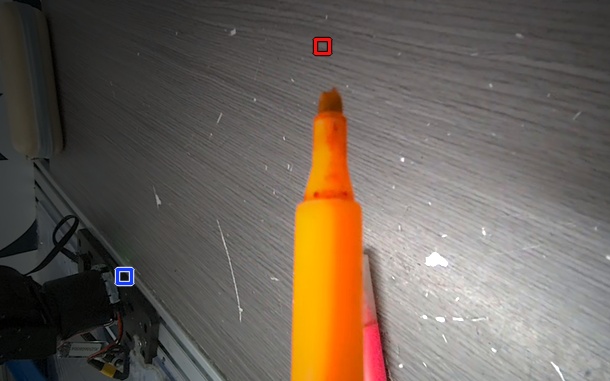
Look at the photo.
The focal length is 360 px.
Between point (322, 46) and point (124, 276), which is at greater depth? point (124, 276)
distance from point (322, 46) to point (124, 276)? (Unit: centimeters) 35.6
